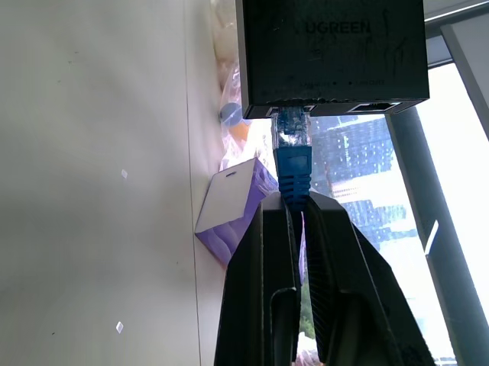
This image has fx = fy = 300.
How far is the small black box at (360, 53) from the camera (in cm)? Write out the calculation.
True size ≈ 5.3 cm
Edge pixels: (240, 59), (427, 51)
Size in the image = √((427 − 240)² + (59 − 51)²) = 187 px
Distance = focal length × true size ÷ size in the image = 300 × 5.3 ÷ 187 = 8.5 cm
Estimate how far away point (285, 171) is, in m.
0.09
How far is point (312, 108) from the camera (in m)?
0.09
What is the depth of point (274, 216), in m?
0.08
